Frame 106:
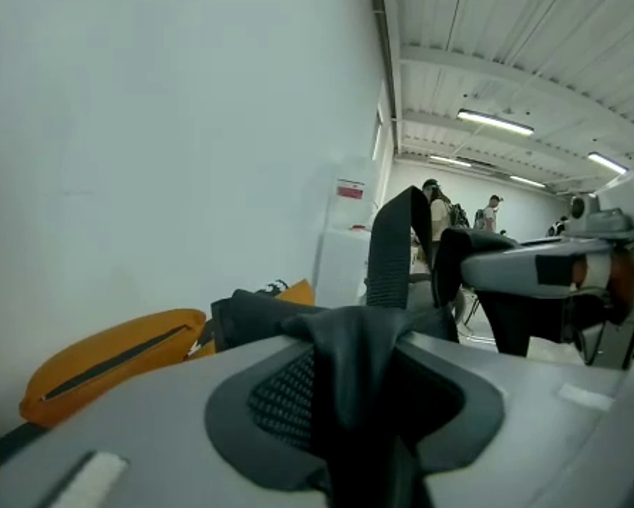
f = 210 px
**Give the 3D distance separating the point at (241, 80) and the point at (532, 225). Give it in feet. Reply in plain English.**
21.5 ft

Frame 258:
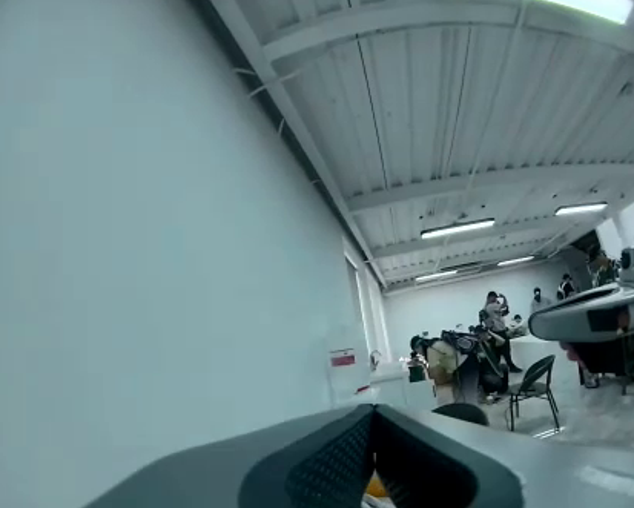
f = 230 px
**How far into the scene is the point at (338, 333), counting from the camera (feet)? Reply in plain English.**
Maybe 4.9 ft.

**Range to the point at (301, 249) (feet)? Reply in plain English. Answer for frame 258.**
5.7 ft from the camera.

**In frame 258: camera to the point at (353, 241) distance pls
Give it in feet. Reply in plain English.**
Maybe 13.3 ft.

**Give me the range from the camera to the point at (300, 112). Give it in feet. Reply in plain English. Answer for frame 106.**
About 2.7 ft from the camera.

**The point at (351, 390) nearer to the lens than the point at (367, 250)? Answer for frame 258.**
yes

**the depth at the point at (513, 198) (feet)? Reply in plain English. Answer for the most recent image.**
I'd estimate 9.5 ft.

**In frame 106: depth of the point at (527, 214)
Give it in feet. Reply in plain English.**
It's roughly 12.4 ft from the lens.

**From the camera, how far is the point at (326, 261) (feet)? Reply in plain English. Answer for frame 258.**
Roughly 7.3 ft from the viewpoint.

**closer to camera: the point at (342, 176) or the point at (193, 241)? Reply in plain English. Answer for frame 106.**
The point at (193, 241), it seems.

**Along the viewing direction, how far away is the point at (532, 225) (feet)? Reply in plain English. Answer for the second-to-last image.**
I'd estimate 12.4 ft.

